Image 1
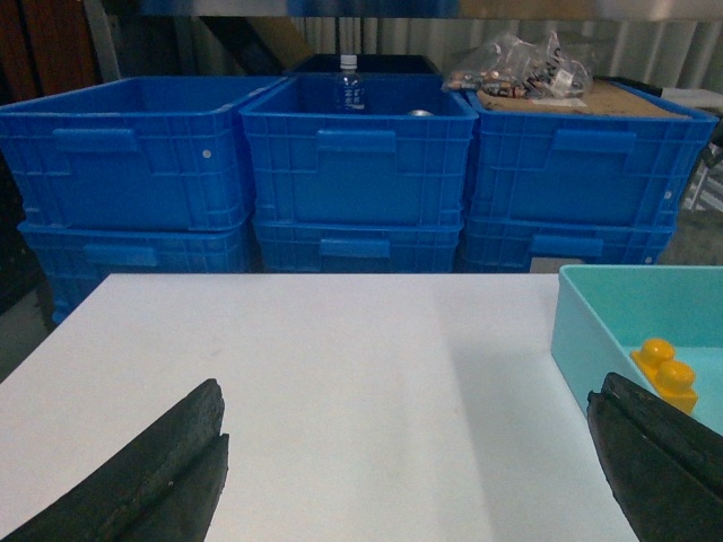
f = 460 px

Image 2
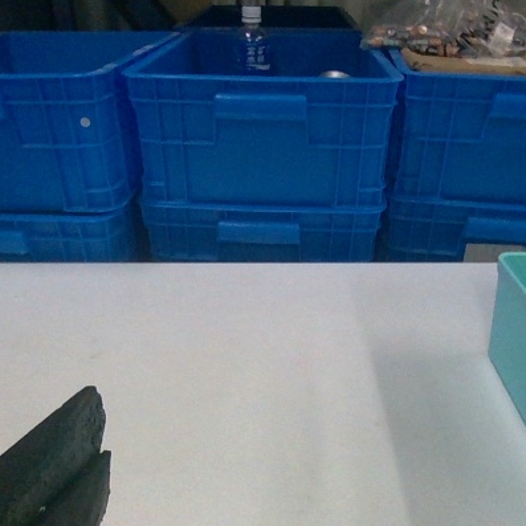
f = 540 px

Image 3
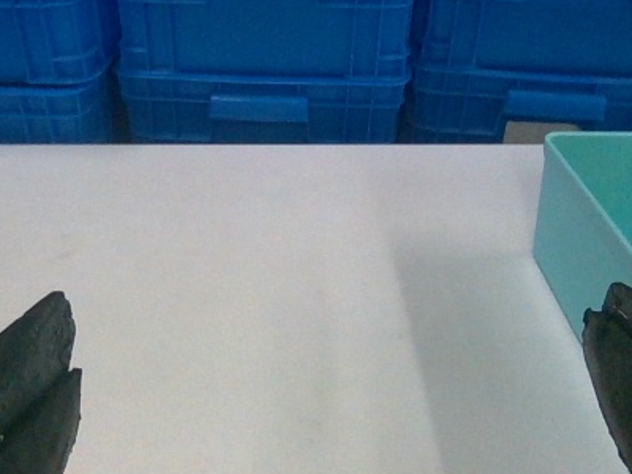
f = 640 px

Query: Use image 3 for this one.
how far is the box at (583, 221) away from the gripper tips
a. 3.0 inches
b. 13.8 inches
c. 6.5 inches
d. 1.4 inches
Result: b
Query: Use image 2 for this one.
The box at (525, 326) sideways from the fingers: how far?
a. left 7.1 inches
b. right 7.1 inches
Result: b
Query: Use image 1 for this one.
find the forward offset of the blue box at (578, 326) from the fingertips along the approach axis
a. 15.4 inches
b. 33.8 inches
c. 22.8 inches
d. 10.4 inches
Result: d
